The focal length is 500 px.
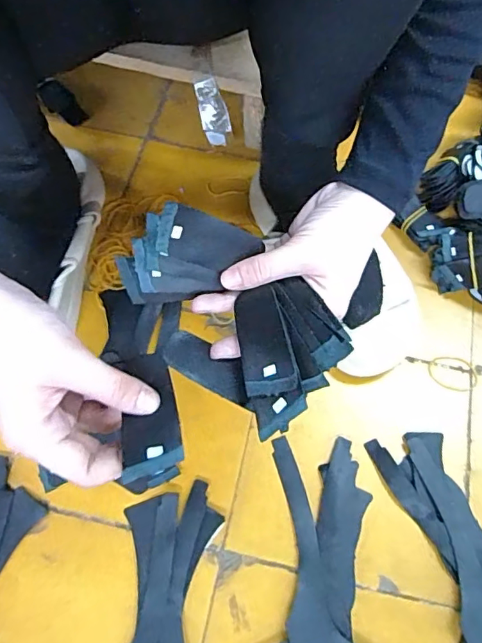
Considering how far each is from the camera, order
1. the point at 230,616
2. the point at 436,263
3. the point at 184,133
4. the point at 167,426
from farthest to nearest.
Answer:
the point at 184,133, the point at 436,263, the point at 230,616, the point at 167,426

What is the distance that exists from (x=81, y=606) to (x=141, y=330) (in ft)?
0.76

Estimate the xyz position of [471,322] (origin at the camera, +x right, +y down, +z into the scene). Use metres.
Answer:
(0.236, 0.000, 0.509)

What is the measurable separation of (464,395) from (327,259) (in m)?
0.26

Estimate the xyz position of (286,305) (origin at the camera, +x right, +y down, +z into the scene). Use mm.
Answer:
(28, -11, 309)

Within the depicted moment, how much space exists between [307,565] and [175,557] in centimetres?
10.9

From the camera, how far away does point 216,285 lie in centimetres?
32.8

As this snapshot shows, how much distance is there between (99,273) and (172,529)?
0.26 meters

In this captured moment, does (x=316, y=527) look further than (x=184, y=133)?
No

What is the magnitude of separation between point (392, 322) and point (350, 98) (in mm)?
225

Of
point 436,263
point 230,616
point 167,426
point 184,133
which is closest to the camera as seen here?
point 167,426

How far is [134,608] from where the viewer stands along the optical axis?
427mm

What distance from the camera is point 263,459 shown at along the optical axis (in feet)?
1.53

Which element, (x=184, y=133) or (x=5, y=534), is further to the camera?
(x=184, y=133)

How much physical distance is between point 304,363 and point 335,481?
21.2 centimetres

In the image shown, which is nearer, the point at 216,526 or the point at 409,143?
the point at 409,143

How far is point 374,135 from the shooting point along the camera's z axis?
1.044 feet

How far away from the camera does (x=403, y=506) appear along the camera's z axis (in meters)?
0.45

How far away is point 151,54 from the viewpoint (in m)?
0.49

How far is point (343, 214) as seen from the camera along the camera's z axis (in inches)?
12.25

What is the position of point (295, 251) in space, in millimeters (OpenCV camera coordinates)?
(34, -44, 310)

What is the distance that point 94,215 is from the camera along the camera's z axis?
19.25 inches

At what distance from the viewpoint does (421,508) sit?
446mm
